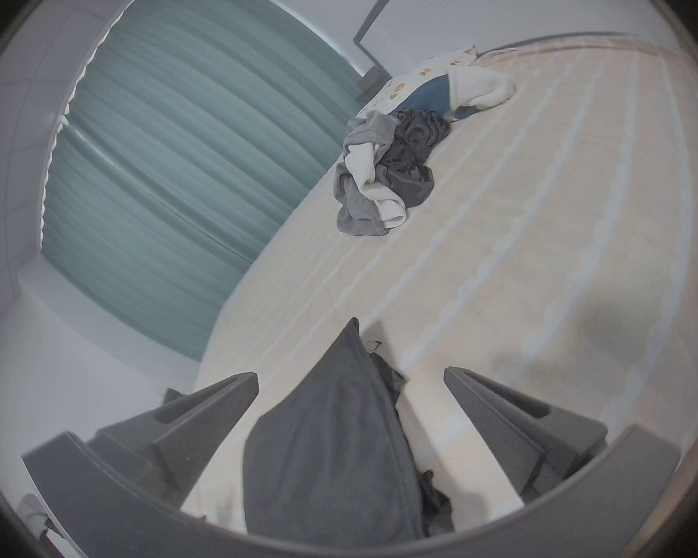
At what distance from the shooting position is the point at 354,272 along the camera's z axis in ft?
1.095

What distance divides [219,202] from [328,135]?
96.8 cm

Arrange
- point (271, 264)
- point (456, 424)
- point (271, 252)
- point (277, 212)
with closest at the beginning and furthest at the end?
point (456, 424) → point (271, 264) → point (271, 252) → point (277, 212)

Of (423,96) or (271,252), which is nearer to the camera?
(423,96)

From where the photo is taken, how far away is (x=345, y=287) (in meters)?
0.332

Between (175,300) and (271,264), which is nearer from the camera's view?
(271,264)

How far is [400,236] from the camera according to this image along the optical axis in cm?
29.5

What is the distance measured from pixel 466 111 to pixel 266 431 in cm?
68.1

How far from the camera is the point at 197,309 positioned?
1762 millimetres

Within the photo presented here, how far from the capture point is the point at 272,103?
3.538 feet

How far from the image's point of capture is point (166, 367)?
171.2 cm

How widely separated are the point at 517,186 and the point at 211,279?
206.3 centimetres

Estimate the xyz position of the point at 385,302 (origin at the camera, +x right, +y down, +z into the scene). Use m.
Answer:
(0.045, 0.029, 0.250)

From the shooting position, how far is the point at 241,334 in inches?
25.85

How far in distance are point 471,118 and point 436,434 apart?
1.692 ft

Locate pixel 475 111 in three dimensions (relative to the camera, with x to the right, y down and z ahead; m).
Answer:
(0.267, -0.345, 0.306)

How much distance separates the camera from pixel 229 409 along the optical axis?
2.61 inches

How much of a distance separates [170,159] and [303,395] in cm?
181.6

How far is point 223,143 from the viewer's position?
3.715ft

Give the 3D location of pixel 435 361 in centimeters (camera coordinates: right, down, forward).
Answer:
(7.6, 7.3, 16.7)

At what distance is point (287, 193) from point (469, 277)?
1545mm

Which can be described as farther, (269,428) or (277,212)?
(277,212)

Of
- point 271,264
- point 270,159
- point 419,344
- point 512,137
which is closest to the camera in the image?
point 419,344
